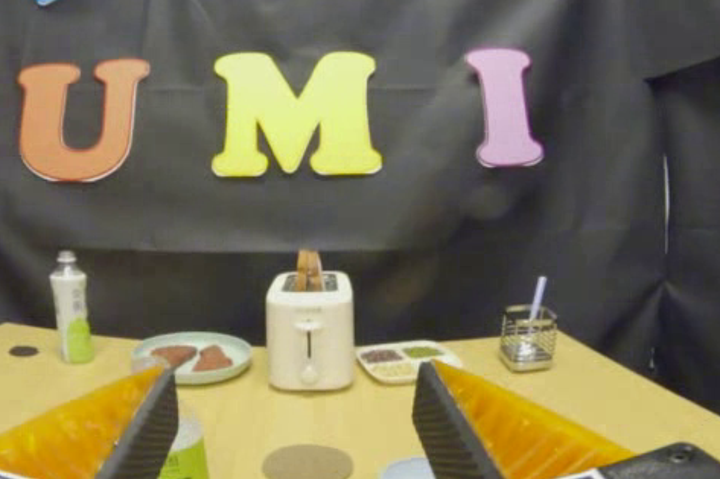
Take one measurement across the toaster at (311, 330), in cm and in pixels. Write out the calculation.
Real span ≈ 11.6 cm
Endpoints: (266, 332), (351, 329)
Span in pixels = sqrt((351 - 266)^2 + (332 - 329)^2) = 85 px
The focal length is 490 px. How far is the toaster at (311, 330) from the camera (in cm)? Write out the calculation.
Distance from the camera = focal length * real span / span in pixels = 490 * 11.6 / 85 = 66.9 cm
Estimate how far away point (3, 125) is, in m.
0.940
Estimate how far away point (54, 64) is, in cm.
96.3
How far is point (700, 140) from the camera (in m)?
0.812
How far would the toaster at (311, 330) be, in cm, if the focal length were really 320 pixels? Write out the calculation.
Distance from the camera = focal length * real span / span in pixels = 320 * 11.6 / 85 = 43.7 cm
